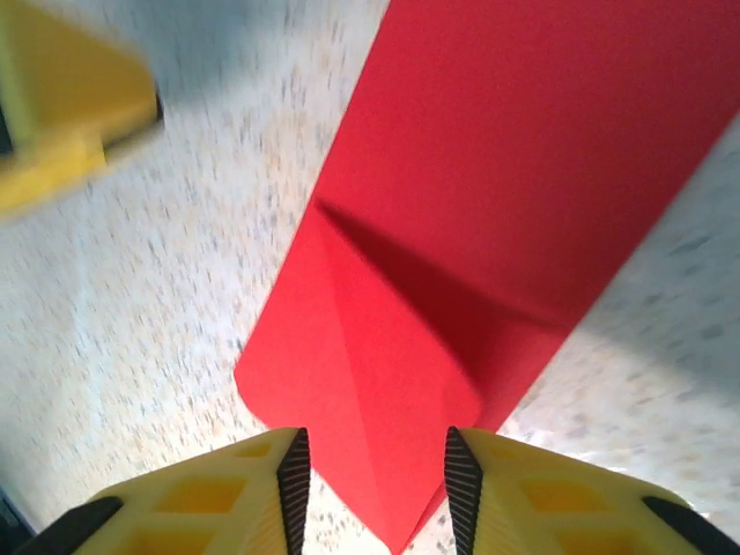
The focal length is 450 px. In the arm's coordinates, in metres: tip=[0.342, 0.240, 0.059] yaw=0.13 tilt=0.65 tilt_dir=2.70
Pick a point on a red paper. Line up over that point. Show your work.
Red paper: at (517, 138)
Going straight down, the gripper lands at: (467, 380)
Gap right in the image ≈ 0.013 m
Gap up in the image ≈ 0.069 m
Image right, in the arm's axes = (cos(yaw), sin(yaw)) = (cos(0.13), sin(0.13)) = (0.992, 0.130)
Image up, in the arm's axes = (-sin(yaw), cos(yaw)) = (-0.130, 0.992)
Move = gap right * image right + gap up * image up = 0.013 * (0.992, 0.130) + 0.069 * (-0.130, 0.992) = (0.004, 0.070) m
New position = tip + move = (0.342, 0.240) + (0.004, 0.070) = (0.346, 0.310) m
Distance to move = sqrt(0.004^2 + 0.070^2) = 0.070 m
Lined up before the move (within 0.02 m)? 0.070 >= 0.02, so no
